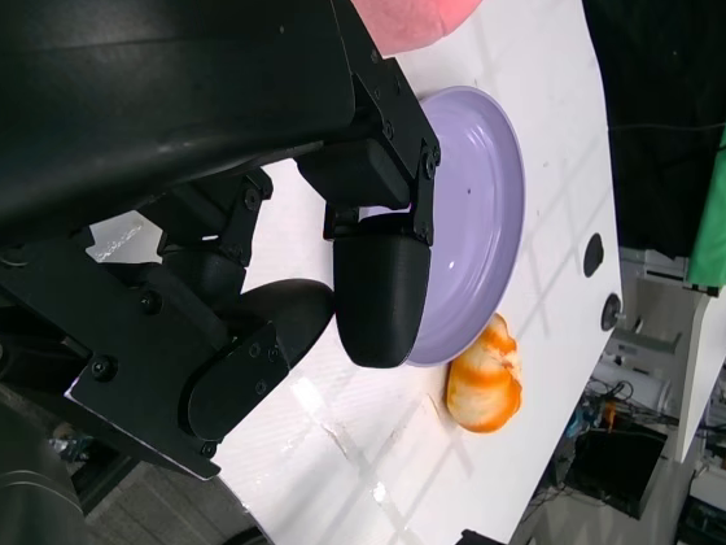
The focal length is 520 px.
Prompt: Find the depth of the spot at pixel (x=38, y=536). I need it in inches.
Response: 14 inches.

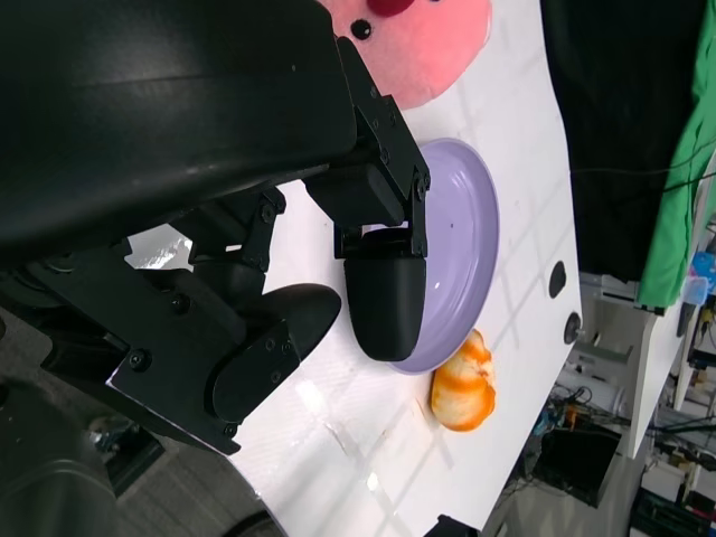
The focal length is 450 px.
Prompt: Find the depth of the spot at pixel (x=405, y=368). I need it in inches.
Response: 15 inches.

